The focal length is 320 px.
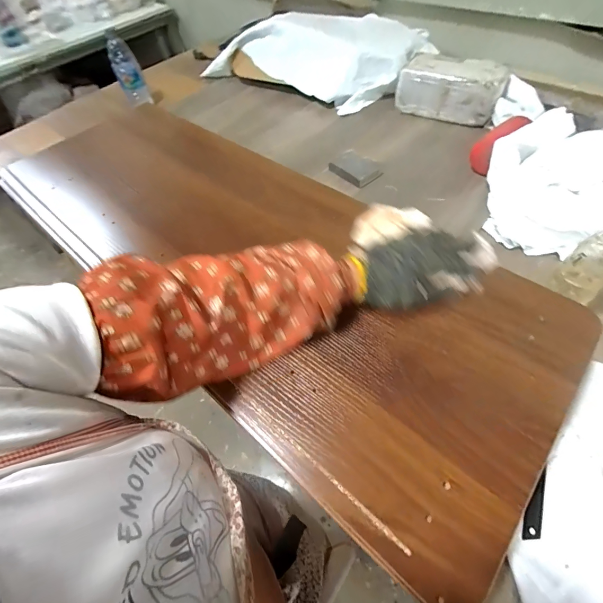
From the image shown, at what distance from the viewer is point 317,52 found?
932mm

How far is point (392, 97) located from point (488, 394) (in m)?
0.847

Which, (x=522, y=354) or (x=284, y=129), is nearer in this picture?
(x=522, y=354)

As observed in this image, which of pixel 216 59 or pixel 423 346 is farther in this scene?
pixel 216 59

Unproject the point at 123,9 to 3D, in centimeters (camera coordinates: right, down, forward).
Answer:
(-81.1, -133.0, 147.0)

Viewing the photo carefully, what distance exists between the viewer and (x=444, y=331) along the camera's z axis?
37.1cm

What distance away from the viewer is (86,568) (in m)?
0.161

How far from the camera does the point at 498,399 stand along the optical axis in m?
0.322

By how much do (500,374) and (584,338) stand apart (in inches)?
4.32

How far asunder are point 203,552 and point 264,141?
85.0 cm

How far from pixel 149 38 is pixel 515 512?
2200 millimetres

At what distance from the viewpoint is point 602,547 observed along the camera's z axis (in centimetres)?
33.5

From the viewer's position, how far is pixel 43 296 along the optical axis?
22.1 centimetres

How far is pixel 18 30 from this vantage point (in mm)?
1305

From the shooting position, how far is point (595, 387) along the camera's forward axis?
1.382 ft

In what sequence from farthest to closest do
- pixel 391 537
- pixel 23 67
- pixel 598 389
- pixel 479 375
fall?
pixel 23 67 → pixel 598 389 → pixel 479 375 → pixel 391 537

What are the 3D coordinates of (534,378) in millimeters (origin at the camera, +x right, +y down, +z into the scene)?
(240, 79, 332)

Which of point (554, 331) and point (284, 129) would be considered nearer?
point (554, 331)

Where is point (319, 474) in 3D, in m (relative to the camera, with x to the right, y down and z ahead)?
(0.017, 0.162, 0.303)

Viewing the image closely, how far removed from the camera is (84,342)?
222 mm

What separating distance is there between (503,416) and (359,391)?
0.450 feet

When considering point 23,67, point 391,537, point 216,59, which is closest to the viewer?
point 391,537

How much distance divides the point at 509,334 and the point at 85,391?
41.2 centimetres
